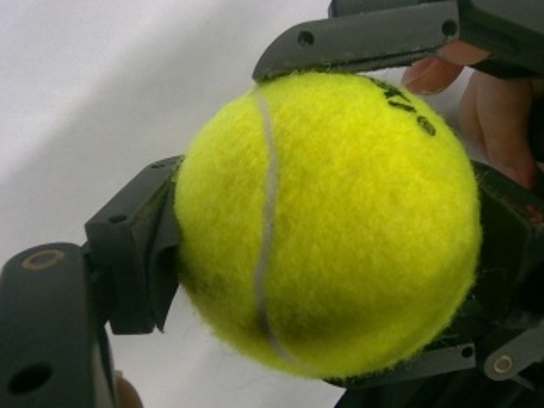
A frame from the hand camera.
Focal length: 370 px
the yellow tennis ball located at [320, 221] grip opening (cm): 5.9
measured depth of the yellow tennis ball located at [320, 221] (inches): 2.5
